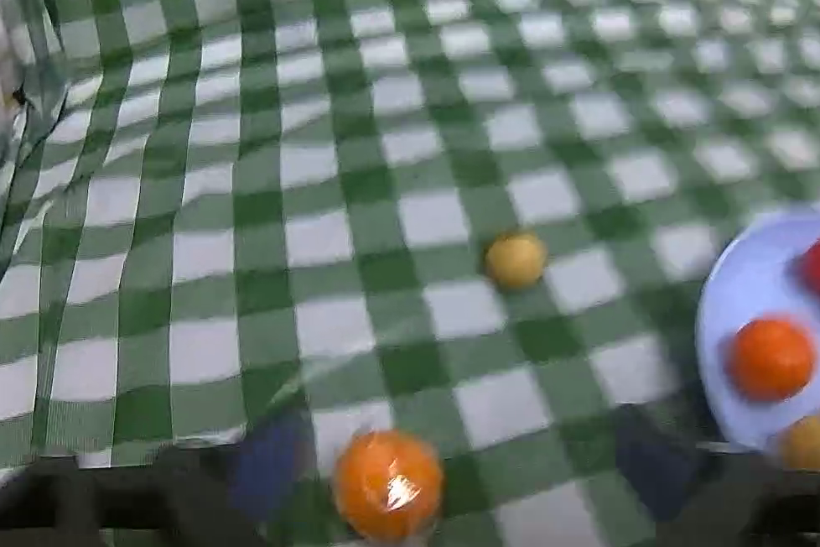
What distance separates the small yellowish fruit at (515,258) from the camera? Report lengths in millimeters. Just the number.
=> 295
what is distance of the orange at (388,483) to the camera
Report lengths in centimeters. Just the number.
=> 20.0
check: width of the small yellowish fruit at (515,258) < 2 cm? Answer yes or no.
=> No
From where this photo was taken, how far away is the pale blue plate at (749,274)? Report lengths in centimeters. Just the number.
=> 28.7
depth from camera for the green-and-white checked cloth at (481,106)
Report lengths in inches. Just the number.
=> 15.5
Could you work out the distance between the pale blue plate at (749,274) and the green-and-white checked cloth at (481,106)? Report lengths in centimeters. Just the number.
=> 20.0
